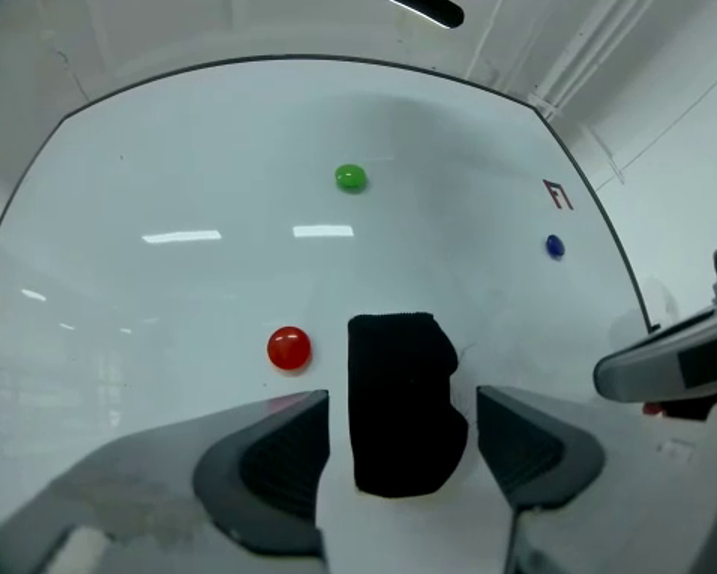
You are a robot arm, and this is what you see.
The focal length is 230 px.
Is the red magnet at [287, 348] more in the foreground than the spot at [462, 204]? yes
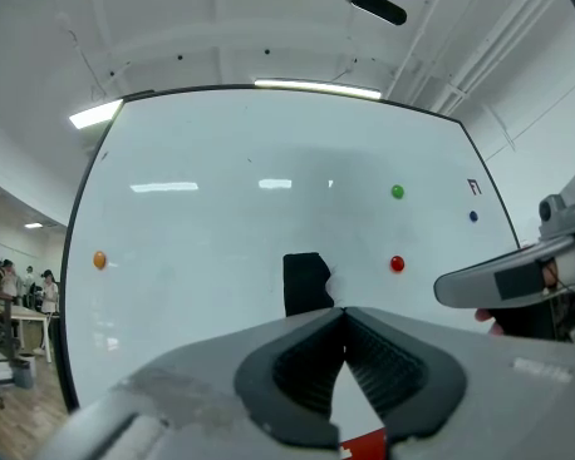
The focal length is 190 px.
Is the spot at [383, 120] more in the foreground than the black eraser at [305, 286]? no
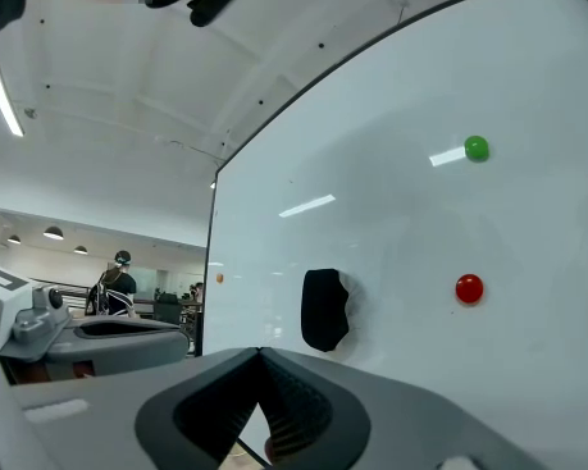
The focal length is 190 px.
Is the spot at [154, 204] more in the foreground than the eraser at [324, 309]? no
